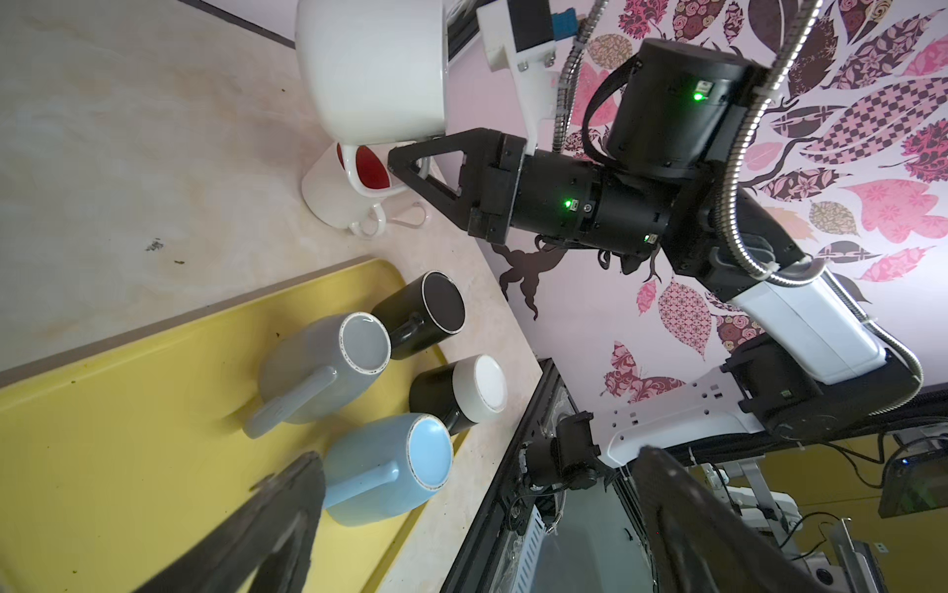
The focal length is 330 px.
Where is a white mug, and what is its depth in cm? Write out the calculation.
Pixel: (370, 46)
Edge pixels: (312, 99), (445, 99)
Size in the image = 445 - 312 = 133 px
True size ≈ 8.3 cm
Distance = focal length × true size / size in the image = 330 × 8.3 / 133 = 20.6 cm
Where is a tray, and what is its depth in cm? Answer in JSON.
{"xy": [130, 464], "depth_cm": 21.7}
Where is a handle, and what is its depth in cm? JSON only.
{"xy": [281, 406], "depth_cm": 25.0}
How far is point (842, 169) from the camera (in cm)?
56.8
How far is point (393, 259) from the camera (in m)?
0.523
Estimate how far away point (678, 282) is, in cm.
70.3
